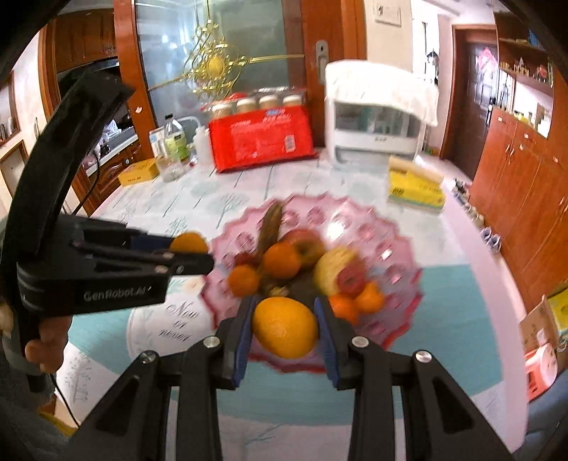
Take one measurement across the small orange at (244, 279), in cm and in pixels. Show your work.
True size ≈ 3.7 cm
Edges: (230, 288), (257, 273)
Apparent size = √((257 - 230)² + (288 - 273)²) = 31 px
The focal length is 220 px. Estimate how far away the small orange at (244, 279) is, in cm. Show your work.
Distance from the camera = focal length · true size / apparent size = 220 · 3.7 / 31 = 26.3 cm
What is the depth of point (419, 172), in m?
0.394
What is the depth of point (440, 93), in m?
1.894
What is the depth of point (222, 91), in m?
0.587
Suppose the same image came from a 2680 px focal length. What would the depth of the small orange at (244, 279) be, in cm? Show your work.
Distance from the camera = focal length · true size / apparent size = 2680 · 3.7 / 31 = 319.9 cm
